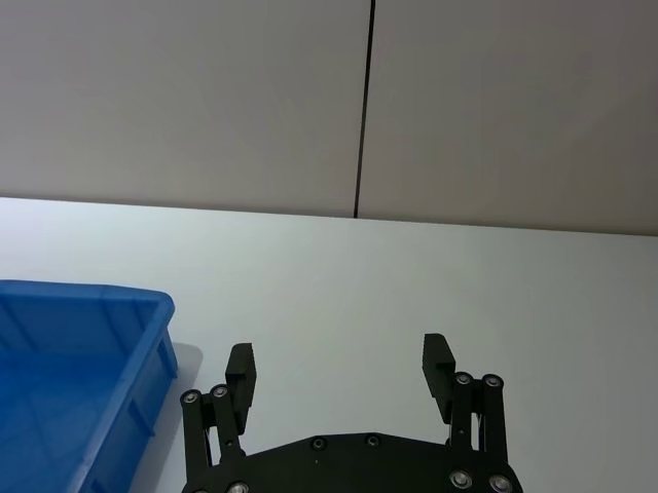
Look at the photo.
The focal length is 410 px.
Guess how far the spot at pixel [257, 104] is from the lens. Use m. Roughly is fine. Number only. Answer: 0.42
Guess how far the spot at pixel [285, 392] is from the lens. Use m. Roughly is fine. Number only. Answer: 0.31
Guess how far the spot at pixel [614, 370] is from the lens. Use m. Roughly is fine. Number only. Answer: 0.34
Guess how far the spot at pixel [503, 414] is from the lens. Use m. Roughly is fine. Number only. Answer: 0.14
Guess how far the spot at pixel [84, 85] is from the lens. Use m. Roughly is fine. Number only. Answer: 0.42
Guess how far the spot at pixel [198, 131] is from the lens. Use m. Roughly is fine. Number only. Answer: 0.45
Has the spot at pixel [607, 350] got more than 0.5 meters of space between it and the camera? Reply YES or NO. Answer: NO
How far is the spot at pixel [257, 104] away from the spot at pixel [614, 370]? Use m. Roughly is fine. Number only. Answer: 0.41
